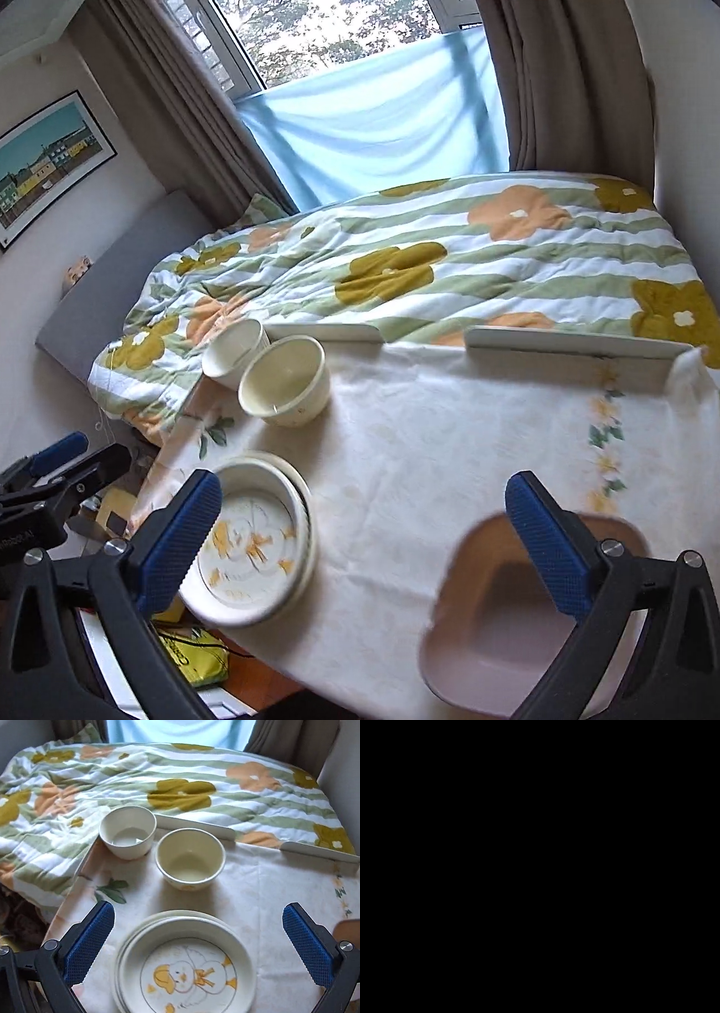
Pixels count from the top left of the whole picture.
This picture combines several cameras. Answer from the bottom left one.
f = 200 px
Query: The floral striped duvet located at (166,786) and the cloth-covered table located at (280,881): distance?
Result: 63.6 cm
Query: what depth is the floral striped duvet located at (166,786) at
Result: 80.2 cm
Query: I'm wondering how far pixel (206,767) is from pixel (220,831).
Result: 68.3 cm
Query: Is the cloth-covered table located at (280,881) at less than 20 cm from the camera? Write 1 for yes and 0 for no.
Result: 0
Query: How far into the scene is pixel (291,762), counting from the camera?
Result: 113.5 cm
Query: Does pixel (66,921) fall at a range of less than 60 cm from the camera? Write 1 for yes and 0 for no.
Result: 1
